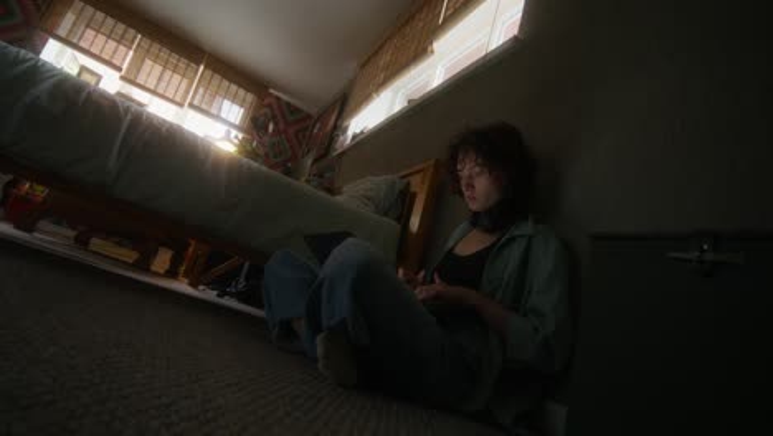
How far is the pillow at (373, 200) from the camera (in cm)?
162.4
